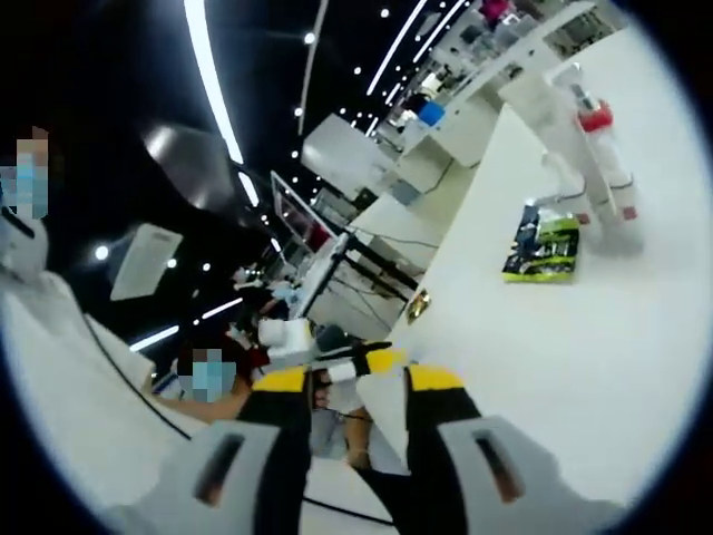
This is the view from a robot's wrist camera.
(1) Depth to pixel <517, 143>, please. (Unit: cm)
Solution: Looks like 43.1 centimetres.
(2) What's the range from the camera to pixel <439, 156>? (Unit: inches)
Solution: About 133.5 inches from the camera.
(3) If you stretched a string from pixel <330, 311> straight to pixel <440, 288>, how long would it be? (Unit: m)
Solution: About 1.590 metres apart.
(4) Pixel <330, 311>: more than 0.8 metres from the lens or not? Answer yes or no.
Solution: Yes
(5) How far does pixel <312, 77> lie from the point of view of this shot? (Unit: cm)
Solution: Roughly 284.8 centimetres from the viewpoint.
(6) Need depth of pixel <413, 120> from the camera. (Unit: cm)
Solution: 285.9 centimetres.
